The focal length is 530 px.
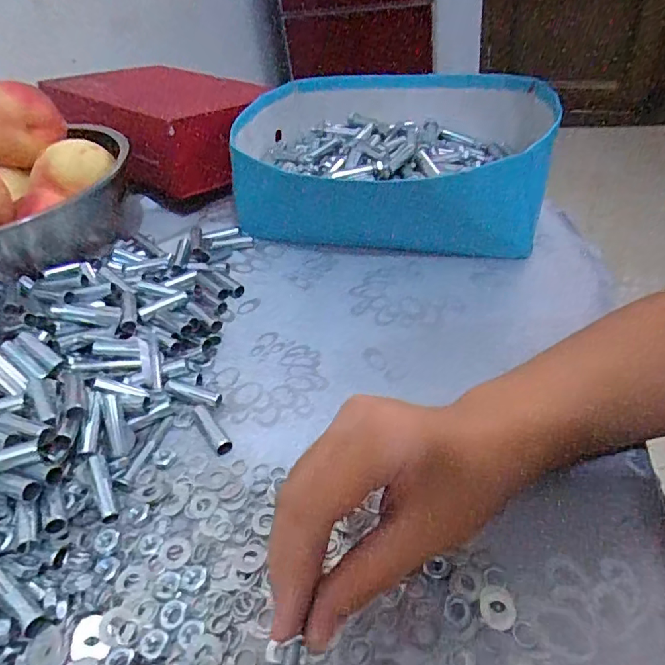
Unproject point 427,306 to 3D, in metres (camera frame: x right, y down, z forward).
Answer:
(0.076, -0.022, 0.421)

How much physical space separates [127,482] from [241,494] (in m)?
0.072

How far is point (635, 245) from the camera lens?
1.585 feet

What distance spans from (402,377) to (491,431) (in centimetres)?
13.9

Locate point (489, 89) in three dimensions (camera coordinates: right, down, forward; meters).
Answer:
(0.166, -0.257, 0.542)

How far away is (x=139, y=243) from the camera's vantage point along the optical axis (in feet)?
1.702

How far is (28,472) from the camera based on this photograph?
302mm

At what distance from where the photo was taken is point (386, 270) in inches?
18.32

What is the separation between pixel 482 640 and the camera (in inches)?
9.75

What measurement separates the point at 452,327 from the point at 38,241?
1.173ft

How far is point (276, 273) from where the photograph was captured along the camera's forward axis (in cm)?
48.2

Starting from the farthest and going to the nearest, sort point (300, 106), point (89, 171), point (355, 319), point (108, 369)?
point (300, 106), point (89, 171), point (355, 319), point (108, 369)

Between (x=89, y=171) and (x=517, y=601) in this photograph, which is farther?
(x=89, y=171)

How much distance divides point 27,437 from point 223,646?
16.3 cm

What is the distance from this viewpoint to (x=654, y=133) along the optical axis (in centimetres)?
44.8

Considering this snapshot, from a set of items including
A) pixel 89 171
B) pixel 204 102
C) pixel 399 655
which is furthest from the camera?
pixel 204 102

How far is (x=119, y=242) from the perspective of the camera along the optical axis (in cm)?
50.5

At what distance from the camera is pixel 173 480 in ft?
1.078

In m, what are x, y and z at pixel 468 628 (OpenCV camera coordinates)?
(0.063, 0.136, 0.252)

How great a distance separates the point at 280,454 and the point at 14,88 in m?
0.426

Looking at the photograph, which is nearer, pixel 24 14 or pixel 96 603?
pixel 96 603

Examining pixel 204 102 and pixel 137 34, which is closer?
pixel 204 102

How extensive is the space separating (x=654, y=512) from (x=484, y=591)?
0.351 feet
